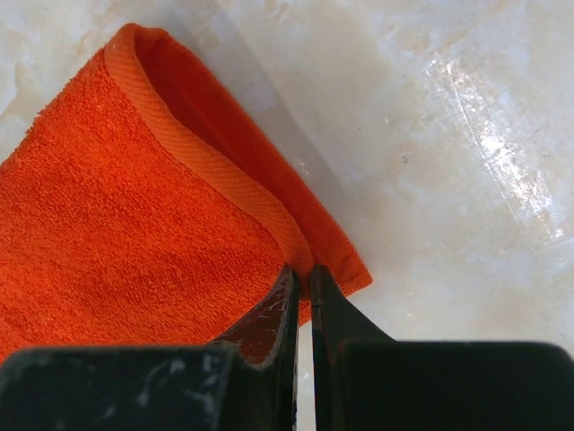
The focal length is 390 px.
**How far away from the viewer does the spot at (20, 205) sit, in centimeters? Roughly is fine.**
Roughly 16 centimeters.

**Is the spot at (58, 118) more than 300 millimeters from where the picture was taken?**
no

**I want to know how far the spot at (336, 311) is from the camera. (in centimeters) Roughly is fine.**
Looks like 10 centimeters.

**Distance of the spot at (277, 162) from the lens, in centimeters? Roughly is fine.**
Around 15 centimeters.

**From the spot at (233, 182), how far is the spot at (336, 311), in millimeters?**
Looks like 65 millimeters.

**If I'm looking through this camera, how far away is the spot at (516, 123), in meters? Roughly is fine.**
The camera is 0.13 meters from the spot at (516, 123).

